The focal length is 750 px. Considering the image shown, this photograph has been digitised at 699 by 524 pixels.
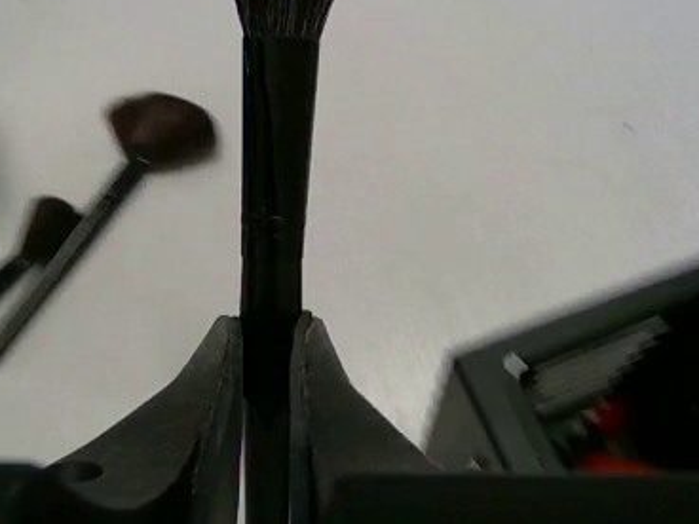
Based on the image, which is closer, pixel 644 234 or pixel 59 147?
pixel 644 234

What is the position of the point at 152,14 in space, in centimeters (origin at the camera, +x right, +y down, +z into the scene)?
(-13.4, -16.8, 49.5)

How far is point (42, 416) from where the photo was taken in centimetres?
36.1

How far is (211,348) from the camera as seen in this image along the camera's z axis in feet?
0.413

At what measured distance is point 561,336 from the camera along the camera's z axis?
241 mm

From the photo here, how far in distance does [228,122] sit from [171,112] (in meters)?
0.035

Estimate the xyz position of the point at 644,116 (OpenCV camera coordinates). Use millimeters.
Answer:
(172, -85, 444)

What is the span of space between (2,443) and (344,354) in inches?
6.85

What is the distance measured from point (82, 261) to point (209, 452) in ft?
1.137

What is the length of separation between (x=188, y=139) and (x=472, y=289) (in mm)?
180

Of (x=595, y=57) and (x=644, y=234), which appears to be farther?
(x=595, y=57)

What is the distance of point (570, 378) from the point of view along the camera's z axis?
0.265 meters

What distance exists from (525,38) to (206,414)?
43.4 cm

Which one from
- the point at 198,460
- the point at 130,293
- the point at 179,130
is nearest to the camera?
the point at 198,460

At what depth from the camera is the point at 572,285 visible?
15.43 inches

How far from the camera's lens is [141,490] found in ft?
0.216

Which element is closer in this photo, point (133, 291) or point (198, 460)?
point (198, 460)

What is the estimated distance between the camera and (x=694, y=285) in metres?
0.248

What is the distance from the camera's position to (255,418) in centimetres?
13.4

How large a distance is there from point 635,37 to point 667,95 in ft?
0.162

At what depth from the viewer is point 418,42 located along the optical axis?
47.7cm

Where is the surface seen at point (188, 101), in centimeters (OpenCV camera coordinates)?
(-9.6, -9.6, 43.8)

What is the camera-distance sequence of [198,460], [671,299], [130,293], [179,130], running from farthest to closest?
[179,130] → [130,293] → [671,299] → [198,460]
